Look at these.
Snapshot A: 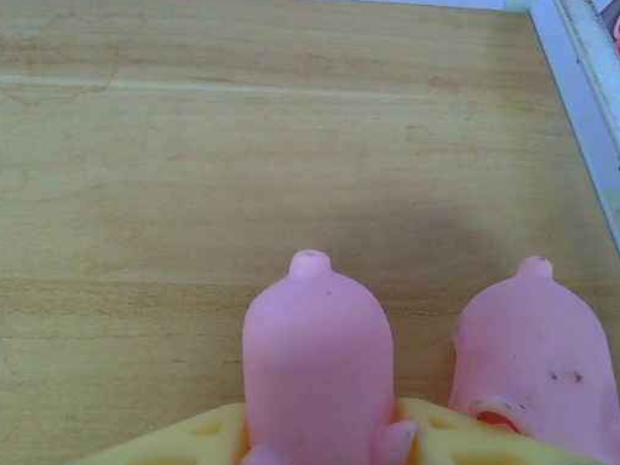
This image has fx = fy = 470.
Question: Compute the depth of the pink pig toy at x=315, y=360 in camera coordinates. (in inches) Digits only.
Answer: 2.9

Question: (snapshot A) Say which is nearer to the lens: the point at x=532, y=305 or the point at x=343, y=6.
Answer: point at x=532, y=305

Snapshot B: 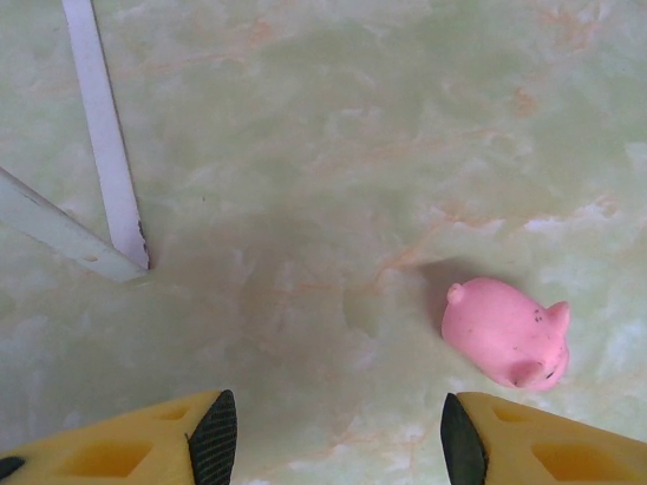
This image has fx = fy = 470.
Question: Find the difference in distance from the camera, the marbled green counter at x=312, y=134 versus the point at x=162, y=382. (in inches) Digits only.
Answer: 1.1

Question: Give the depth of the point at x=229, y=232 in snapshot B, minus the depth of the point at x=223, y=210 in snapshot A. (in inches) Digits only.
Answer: 2.2

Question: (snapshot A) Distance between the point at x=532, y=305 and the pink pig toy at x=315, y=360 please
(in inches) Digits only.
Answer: 1.8

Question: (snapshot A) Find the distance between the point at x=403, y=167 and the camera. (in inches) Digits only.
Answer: 5.5

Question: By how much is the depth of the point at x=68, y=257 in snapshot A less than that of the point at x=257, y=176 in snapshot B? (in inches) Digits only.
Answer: 2.8

